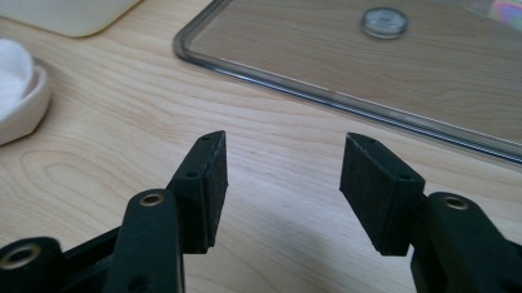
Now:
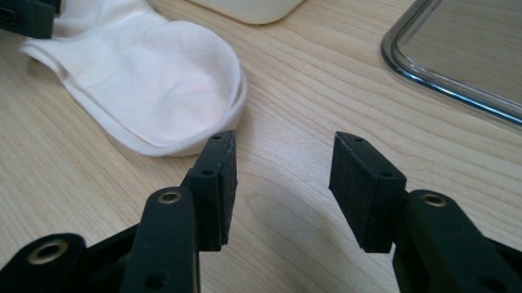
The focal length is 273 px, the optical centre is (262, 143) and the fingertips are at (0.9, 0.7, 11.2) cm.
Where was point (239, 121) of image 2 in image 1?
[45, 112]
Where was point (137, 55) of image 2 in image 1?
out of view
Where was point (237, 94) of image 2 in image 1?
[29, 87]
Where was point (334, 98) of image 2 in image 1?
[131, 84]
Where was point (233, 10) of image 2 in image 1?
[55, 27]
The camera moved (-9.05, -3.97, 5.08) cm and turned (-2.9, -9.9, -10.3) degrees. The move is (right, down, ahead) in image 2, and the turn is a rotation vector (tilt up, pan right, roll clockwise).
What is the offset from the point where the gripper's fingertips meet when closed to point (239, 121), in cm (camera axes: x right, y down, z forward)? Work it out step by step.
Same point in image 1: (45, 112)
Lens distortion: small
Corrected for the turn = (45, 112) rotated by (2.9, 9.9, 10.3) degrees = (120, 71)
Parallax in x = 120 - 239 = -119 px
Pixels from centre = 120 - 262 = -142 px
Depth = (focal length × move right - pixels from centre × move ahead) / parallax = (273 × (-9.05) - (-142) × 5.08) / (-119) = (-2470.65 - (-721.36)) / (-119) = -1749.29 / (-119) = 14.7 cm
Right of the camera = (x - centre x) × depth / focal length = (239 - 262) × 14.7 / 273 = -1.2 cm
Down from the camera = (y - centre y) × depth / focal length = (121 - 143) × 14.7 / 273 = -1.2 cm
From the fingertips = (right, down, depth) - fingertips = (-1.2, -1.2, 14.7) - (0.9, 0.7, 11.2) = (-2.1, -1.9, 3.5) cm
Would closing now pinch that exact spot? no
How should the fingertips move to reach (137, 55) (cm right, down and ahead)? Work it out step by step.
Same point in image 1: out of view, so can't triangulate
Depth by eye ≈ 17.6 cm
Right of the camera = (x - centre x) × depth / focal length = (137 - 262) × 17.6 / 273 = -8.1 cm
Down from the camera = (y - centre y) × depth / focal length = (55 - 143) × 17.6 / 273 = -5.7 cm
From the fingertips = (right, down, depth) - fingertips = (-8.1, -5.7, 17.6) - (0.9, 0.7, 11.2) = (-9.0, -6.4, 6.4) cm
Would closing now pinch that exact spot? no
